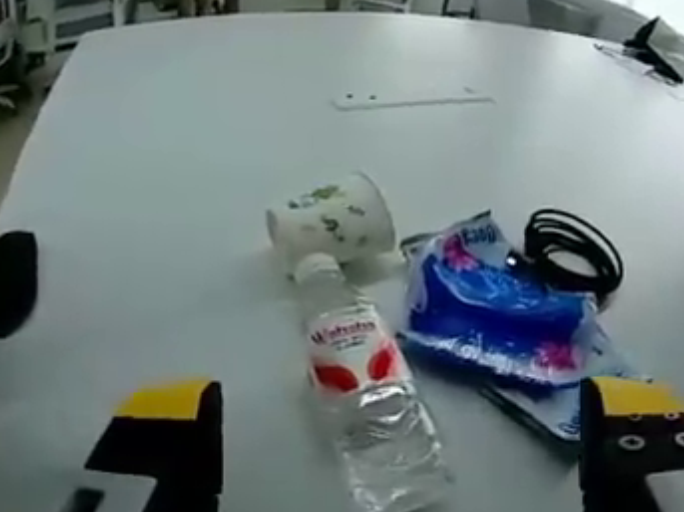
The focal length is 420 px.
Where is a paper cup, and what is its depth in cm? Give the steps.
Location: (342, 220)
Edges: (276, 247), (386, 205)
Span in pixels = sqrt((386 - 276)**2 + (247 - 205)**2) = 118 px
Actual span ~ 8.7 cm
Distance from the camera = focal length * actual span / span in pixels = 420 * 8.7 / 118 = 31.0 cm
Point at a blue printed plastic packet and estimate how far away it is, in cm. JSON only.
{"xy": [483, 315], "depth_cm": 27.9}
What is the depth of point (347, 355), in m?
0.211
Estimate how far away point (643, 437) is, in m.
0.069
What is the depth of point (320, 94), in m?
0.601
